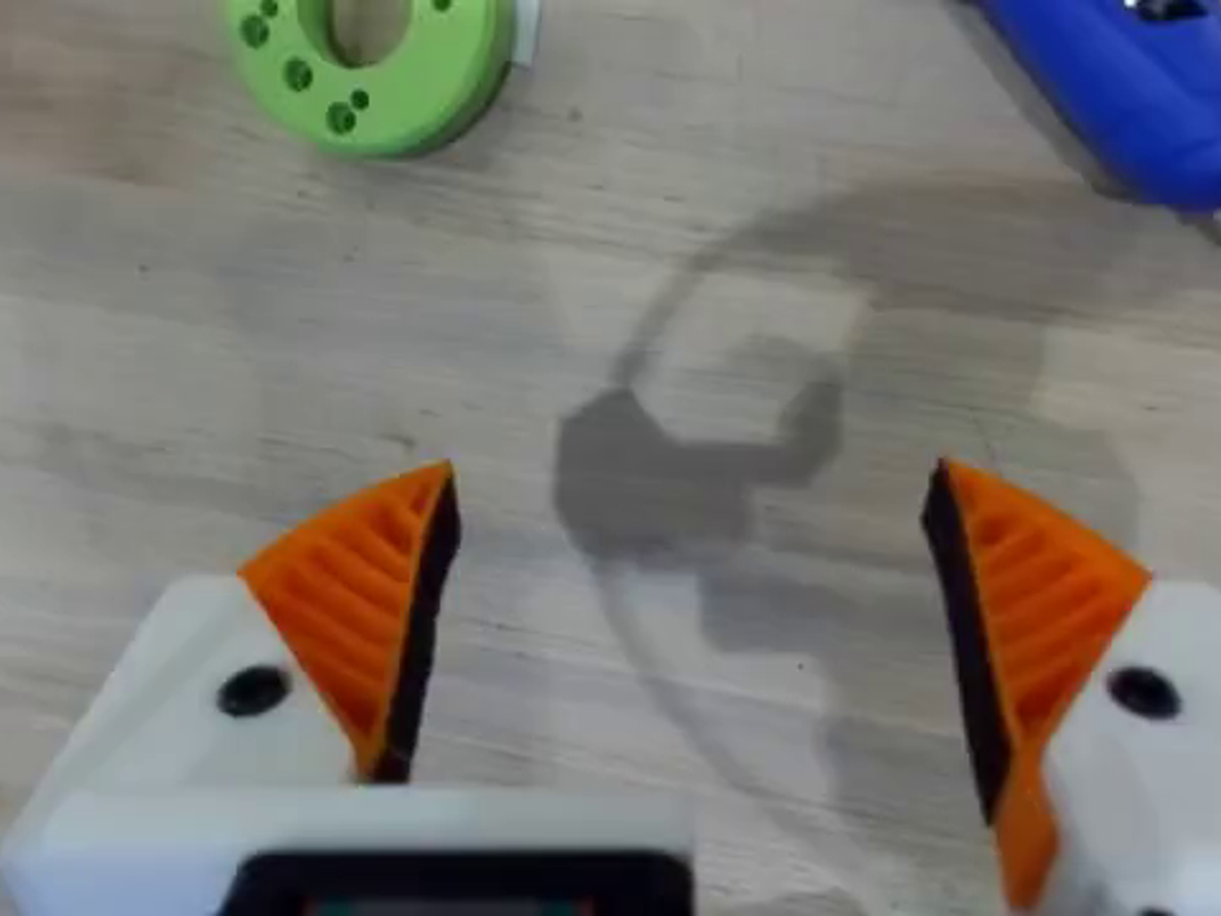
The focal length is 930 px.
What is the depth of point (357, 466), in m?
0.34
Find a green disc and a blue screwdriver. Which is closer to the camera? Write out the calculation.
Green disc: at (385, 110), depth ~ 29.3 cm
Blue screwdriver: at (1148, 72), depth ~ 24.6 cm
Compare the depths: 24.6 < 29.3
Closer: blue screwdriver
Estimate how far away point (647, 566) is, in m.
0.33
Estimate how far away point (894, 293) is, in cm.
30.3
